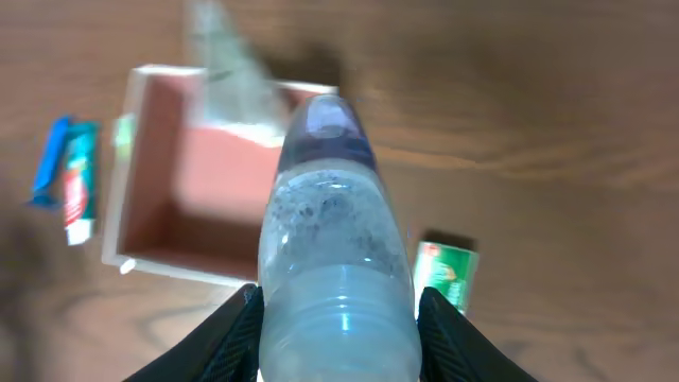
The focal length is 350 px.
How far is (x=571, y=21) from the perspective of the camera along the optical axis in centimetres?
38.5

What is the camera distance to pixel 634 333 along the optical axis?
369 mm

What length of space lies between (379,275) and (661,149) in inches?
18.00

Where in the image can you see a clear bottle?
[334, 244]

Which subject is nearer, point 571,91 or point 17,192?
point 571,91

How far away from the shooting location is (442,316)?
75mm

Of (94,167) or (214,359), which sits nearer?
(214,359)

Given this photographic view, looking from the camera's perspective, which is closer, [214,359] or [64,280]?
[214,359]

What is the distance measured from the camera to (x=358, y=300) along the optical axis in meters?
0.073

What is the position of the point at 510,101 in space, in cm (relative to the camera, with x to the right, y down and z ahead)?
(19.8, -10.0, 38.8)

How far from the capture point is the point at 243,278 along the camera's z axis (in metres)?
0.323

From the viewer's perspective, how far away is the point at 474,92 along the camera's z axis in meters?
0.392

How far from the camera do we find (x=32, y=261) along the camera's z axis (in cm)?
42.9

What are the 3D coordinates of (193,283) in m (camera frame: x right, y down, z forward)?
(-0.172, 0.113, 0.412)

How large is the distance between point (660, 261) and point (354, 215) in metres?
0.451

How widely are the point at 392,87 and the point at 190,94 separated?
237 millimetres

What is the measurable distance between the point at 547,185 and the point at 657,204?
115 millimetres

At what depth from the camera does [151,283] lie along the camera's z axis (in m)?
0.416
